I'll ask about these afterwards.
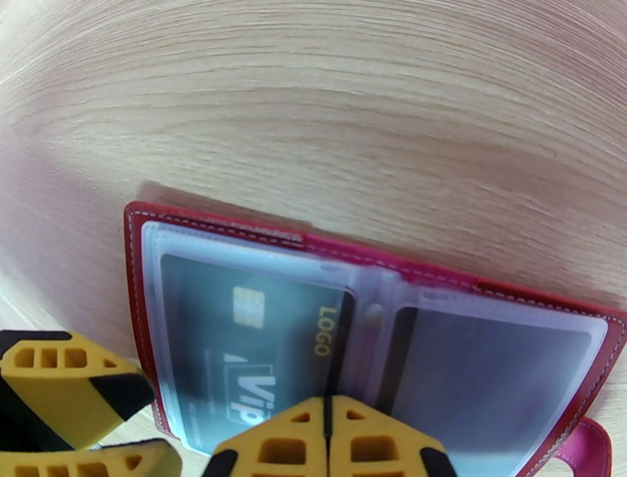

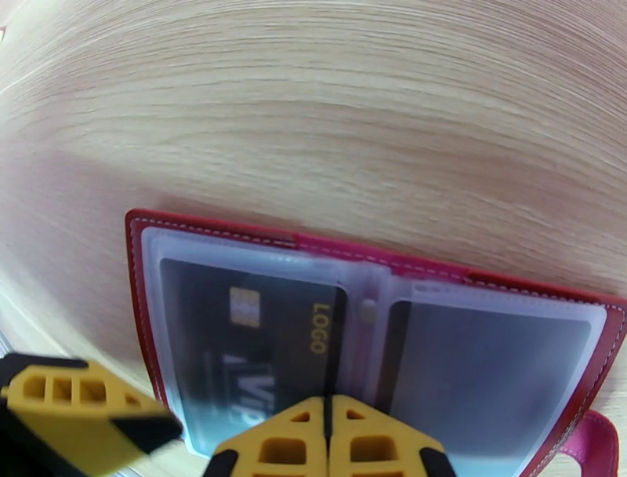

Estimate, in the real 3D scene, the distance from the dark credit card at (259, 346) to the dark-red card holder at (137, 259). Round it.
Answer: approx 5 centimetres
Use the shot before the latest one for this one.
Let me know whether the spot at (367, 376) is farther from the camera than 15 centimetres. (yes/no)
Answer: no
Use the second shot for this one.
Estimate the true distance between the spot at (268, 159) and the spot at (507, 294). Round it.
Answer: I'd say 7 centimetres.
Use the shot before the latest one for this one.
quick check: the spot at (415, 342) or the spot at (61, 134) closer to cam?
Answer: The spot at (415, 342) is the nearer one.
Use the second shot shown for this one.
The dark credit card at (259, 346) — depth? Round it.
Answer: The depth is 9 centimetres.
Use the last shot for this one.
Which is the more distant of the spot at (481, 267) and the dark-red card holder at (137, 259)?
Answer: The dark-red card holder at (137, 259).
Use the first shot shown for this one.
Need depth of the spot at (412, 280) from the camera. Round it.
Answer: The camera is 7 centimetres from the spot at (412, 280).
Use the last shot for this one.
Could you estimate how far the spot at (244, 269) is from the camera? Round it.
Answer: It's roughly 8 centimetres from the lens.
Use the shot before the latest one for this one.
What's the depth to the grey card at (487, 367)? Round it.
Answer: I'd estimate 7 centimetres.
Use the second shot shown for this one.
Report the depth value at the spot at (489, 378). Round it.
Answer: Roughly 7 centimetres from the viewpoint.
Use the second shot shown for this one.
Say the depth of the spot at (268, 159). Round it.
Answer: 8 centimetres, roughly.
